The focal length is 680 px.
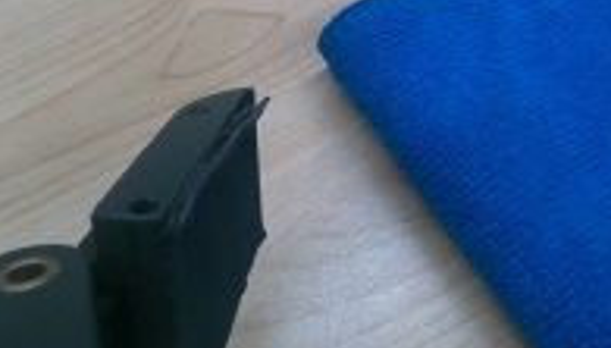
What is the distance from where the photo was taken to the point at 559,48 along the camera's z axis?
153 millimetres

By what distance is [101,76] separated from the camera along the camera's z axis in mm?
157

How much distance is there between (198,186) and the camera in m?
0.077

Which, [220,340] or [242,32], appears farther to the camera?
[242,32]

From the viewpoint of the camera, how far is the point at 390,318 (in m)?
0.137

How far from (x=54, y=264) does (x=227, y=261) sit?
0.022 meters

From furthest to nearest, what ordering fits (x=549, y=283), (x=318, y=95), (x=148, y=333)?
(x=318, y=95) → (x=549, y=283) → (x=148, y=333)

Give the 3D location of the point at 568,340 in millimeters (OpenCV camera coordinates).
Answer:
(51, 32, 129)

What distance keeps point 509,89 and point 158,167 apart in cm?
9.3

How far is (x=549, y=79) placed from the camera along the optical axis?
14.9cm

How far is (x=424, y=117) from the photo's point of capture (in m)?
0.141

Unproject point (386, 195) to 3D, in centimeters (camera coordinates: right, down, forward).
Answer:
(1.8, 0.5, 14.7)

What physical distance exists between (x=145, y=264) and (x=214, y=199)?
0.043 feet

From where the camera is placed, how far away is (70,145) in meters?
0.150

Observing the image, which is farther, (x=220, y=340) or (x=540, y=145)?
(x=540, y=145)

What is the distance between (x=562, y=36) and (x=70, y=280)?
12.7 centimetres

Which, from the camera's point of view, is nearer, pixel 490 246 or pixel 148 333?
pixel 148 333

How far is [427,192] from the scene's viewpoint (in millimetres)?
140

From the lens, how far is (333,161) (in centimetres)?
15.0

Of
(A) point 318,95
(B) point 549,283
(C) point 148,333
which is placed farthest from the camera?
(A) point 318,95

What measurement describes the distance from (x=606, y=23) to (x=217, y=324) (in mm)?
123

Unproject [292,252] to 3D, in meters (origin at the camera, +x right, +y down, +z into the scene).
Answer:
(-0.002, 0.015, 0.141)

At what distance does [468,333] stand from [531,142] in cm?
4.2
